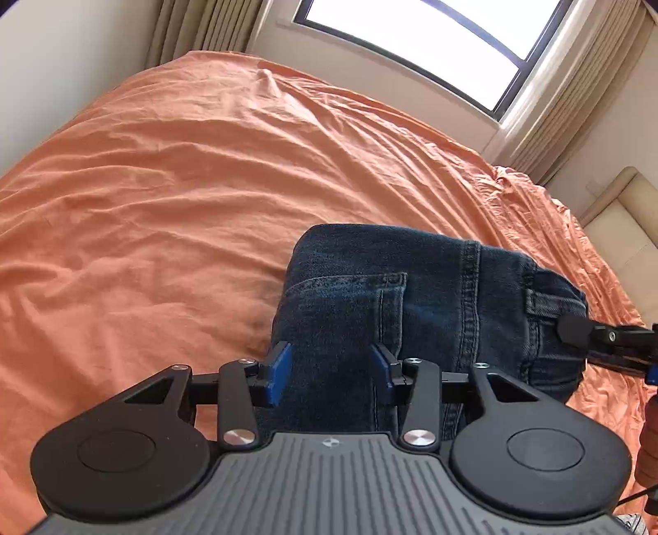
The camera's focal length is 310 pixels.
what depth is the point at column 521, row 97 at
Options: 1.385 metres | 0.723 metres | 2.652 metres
1.385 metres
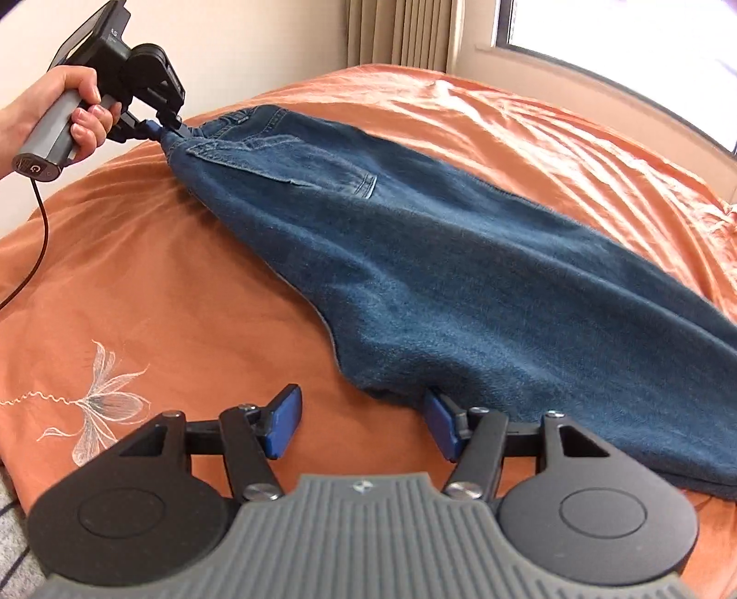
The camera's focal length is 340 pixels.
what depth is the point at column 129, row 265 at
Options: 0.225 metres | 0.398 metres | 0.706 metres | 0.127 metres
0.225 metres
